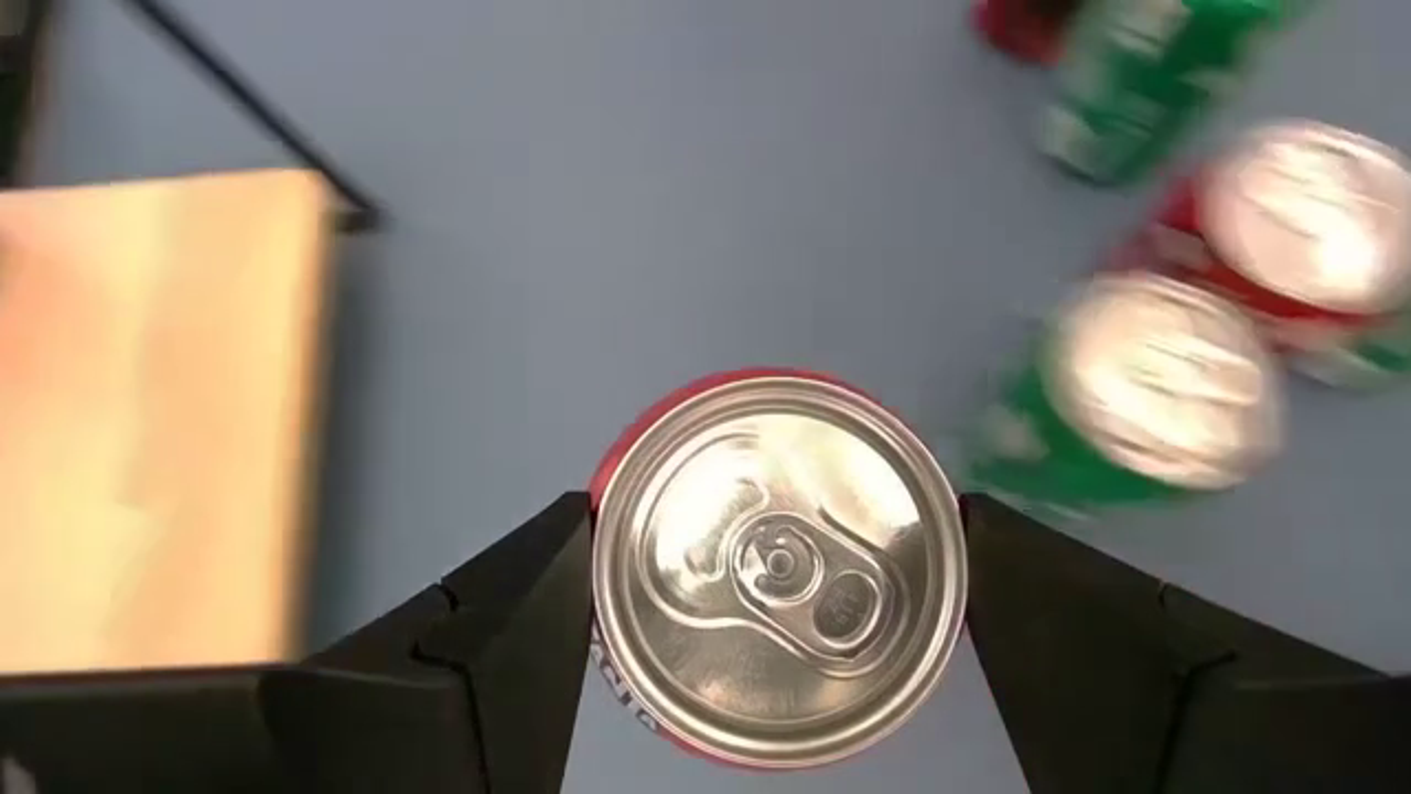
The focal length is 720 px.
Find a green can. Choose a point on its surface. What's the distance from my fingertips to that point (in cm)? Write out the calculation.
Where the fingertips would meet: pixel (778, 528), depth ~ 11.0 cm
Green can: pixel (1134, 417), depth ~ 18.3 cm
Ahead = object depth - fingertip depth = 18.3 - 11.0 = 7.3 cm
Right of the fingertips ~ 9.9 cm
Down from the fingertips ~ -1.5 cm
Straight-line distance = sqrt(ahead**2 + right**2 + down**2) = sqrt(7.3**2 + 9.9**2 + (-1.5)**2) = 12.4 cm
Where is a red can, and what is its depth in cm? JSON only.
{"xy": [1282, 230], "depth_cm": 19.6}
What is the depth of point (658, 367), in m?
0.33
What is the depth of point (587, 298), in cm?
33.8
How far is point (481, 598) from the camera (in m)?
0.07
